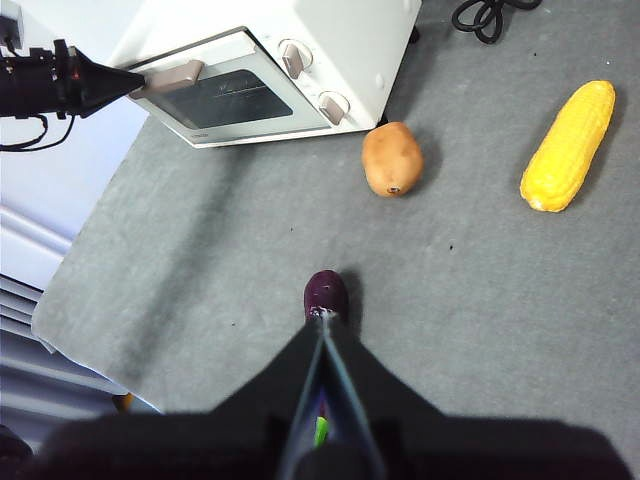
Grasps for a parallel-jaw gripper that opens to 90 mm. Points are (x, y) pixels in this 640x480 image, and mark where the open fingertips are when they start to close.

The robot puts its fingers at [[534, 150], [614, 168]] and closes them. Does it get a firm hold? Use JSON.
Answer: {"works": true}

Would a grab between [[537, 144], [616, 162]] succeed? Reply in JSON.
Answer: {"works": true}

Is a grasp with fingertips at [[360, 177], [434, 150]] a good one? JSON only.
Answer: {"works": true}

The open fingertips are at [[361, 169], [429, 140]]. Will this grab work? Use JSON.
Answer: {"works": true}

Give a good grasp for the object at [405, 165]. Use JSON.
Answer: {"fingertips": [[363, 178], [431, 151]]}

